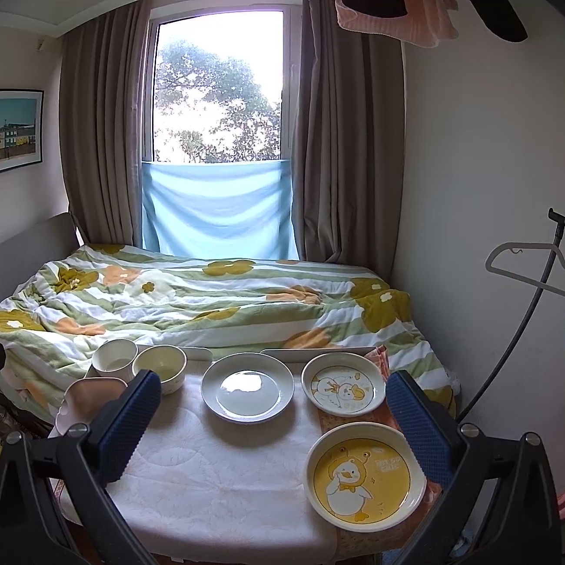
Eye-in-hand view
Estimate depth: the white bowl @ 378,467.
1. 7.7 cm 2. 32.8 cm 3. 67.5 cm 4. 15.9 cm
2
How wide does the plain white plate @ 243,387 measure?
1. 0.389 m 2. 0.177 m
2
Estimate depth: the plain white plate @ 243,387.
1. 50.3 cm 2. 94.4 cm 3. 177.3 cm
1
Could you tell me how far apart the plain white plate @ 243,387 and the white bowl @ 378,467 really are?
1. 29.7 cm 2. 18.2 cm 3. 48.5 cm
1
